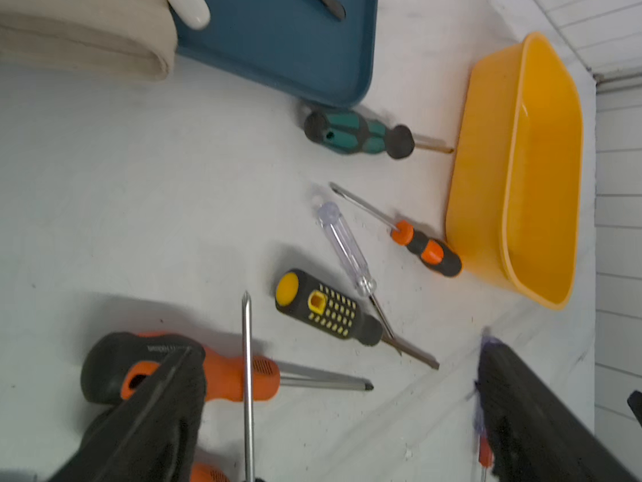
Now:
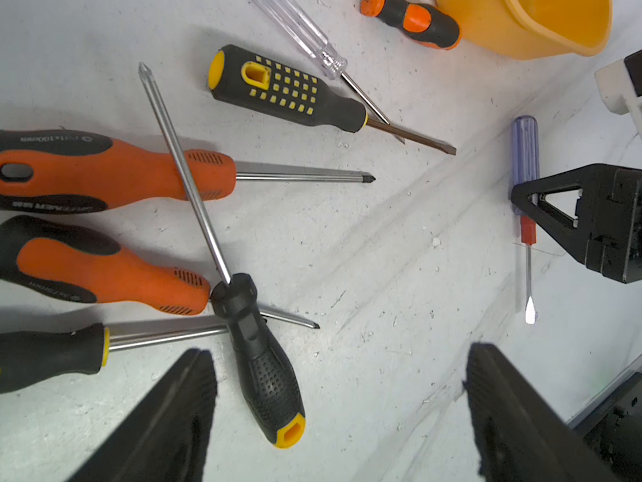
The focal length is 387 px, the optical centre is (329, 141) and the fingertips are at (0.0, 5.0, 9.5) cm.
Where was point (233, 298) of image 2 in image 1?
out of view
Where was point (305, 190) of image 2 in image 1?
[319, 394]
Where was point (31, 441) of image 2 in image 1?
out of view
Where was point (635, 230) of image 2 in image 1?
out of view
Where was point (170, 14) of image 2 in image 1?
[261, 230]
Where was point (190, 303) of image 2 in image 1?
out of view
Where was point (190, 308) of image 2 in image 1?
out of view
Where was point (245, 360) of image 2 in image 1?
out of view
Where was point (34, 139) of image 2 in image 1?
[156, 349]
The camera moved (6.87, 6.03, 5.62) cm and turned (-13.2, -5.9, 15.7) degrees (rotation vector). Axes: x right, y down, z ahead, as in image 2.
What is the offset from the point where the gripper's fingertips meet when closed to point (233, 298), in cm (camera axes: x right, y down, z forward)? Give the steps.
In image 1: out of view, so can't triangulate
Depth ~ 17.5 cm
Right of the camera ~ -4.4 cm
Down from the camera ~ 6.6 cm
Offset = (right, down, depth) - fingertips = (-4.4, 6.6, 17.5) - (0.0, 5.0, 9.5) = (-4.4, 1.6, 8.0) cm
Between the fingers? no
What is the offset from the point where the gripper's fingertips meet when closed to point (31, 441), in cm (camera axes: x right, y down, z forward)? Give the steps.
In image 1: out of view, so can't triangulate
Depth ~ 15.4 cm
Right of the camera ~ -12.0 cm
Down from the camera ~ 11.2 cm
Offset = (right, down, depth) - fingertips = (-12.0, 11.2, 15.4) - (0.0, 5.0, 9.5) = (-12.0, 6.2, 5.9) cm
Between the fingers? no
